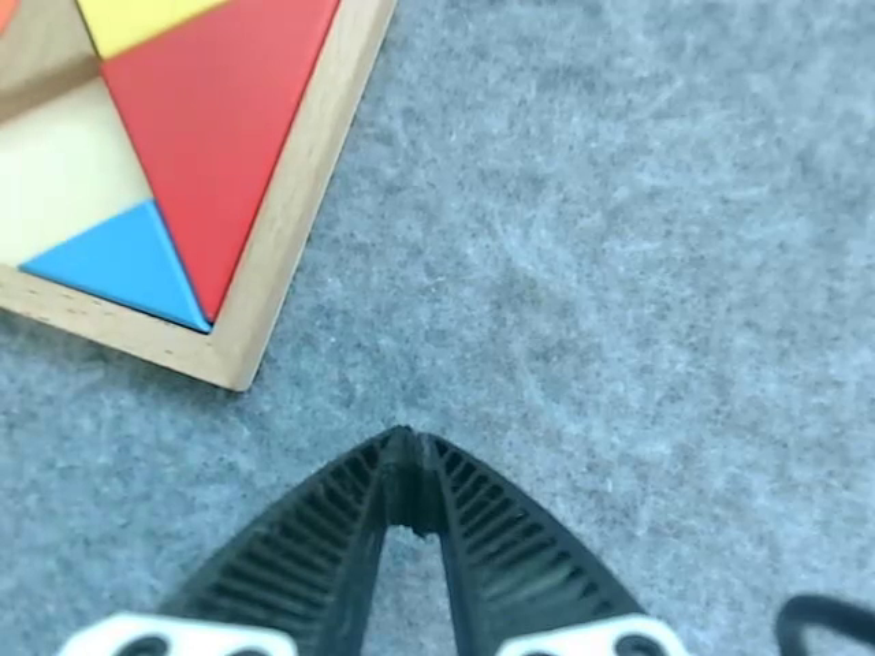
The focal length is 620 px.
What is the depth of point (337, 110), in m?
0.140
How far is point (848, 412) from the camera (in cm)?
13.1
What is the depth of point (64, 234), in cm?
14.6
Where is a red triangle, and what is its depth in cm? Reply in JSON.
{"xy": [208, 94], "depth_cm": 14.0}
